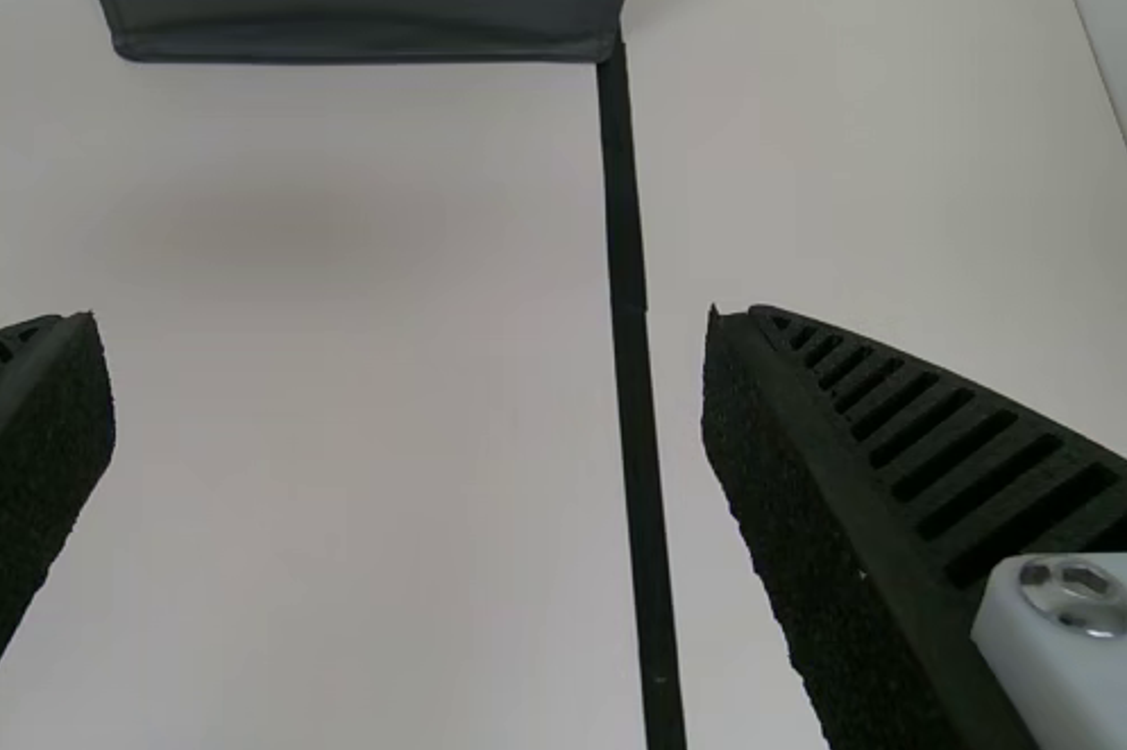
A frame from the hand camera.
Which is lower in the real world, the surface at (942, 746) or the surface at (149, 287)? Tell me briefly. The one that's lower is the surface at (149, 287).
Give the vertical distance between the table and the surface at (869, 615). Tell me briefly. The surface at (869, 615) is 35.4 cm above the table.
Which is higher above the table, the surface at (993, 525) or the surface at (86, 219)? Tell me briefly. The one that's higher is the surface at (993, 525).
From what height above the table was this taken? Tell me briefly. The lens's height over the table is 42.9 cm.
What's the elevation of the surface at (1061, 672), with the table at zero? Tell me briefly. Measured up from the table, the surface at (1061, 672) is at 36.9 cm.
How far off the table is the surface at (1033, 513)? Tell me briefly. Measured up from the table, the surface at (1033, 513) is at 35.6 cm.
